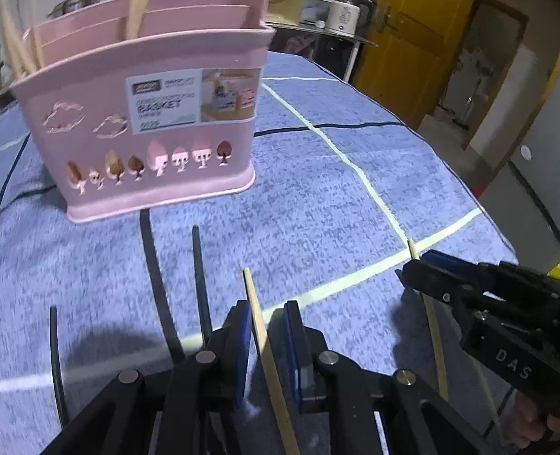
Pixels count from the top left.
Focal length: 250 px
nearest pick (the spot at (108,54), the spot at (255,203)): The spot at (108,54)
the spot at (108,54) / the spot at (219,415) distance: 172 mm
distance from camera to the spot at (188,60): 95 mm
the spot at (387,145) observed depth: 253 mm
the spot at (372,85) camera range: 1272 mm
the spot at (219,415) range from camera: 90 mm
the spot at (229,228) z distance from camera: 152 mm
